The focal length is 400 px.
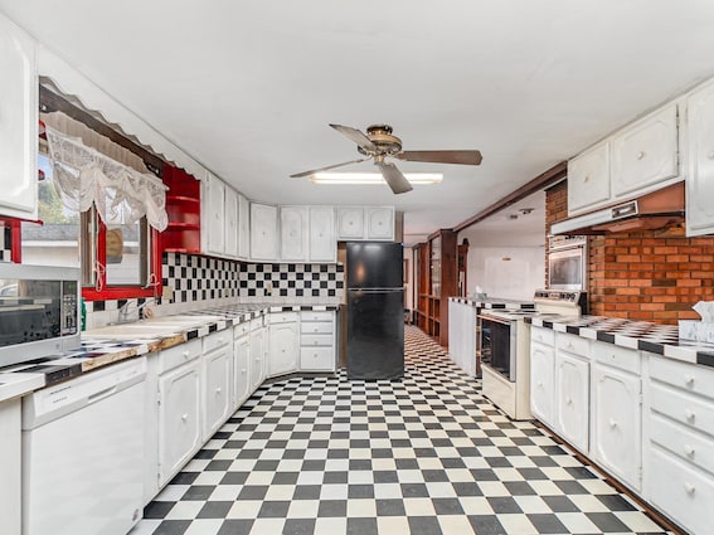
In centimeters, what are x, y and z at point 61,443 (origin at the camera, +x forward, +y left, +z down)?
(143, 101, 60)

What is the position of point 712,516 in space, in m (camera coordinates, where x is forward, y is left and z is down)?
(1.59, -1.45, 1.02)

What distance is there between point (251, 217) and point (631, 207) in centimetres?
403

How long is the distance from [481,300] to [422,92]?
362 centimetres

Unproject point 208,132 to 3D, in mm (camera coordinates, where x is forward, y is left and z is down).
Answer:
(2840, 1021, -932)

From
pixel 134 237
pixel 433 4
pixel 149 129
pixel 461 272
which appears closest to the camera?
pixel 433 4

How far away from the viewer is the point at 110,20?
5.33ft

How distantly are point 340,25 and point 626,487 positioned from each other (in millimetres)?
2709

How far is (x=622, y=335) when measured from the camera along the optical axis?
2.17 m

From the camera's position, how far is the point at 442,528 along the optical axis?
6.27 ft

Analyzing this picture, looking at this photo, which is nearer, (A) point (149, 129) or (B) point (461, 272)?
(A) point (149, 129)

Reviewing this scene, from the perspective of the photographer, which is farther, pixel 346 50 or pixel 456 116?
pixel 456 116

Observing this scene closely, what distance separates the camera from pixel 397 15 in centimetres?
155

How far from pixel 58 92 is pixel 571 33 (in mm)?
2313

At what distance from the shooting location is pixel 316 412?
3.67 metres

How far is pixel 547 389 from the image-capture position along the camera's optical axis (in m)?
3.03

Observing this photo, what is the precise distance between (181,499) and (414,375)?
3294 millimetres

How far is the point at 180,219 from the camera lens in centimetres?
358

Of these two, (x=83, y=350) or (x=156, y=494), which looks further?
(x=156, y=494)

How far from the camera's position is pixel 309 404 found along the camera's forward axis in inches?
154

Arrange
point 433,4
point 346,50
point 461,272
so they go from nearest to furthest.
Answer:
point 433,4
point 346,50
point 461,272

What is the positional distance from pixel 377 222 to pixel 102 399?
13.3ft

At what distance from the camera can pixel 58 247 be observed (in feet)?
8.02
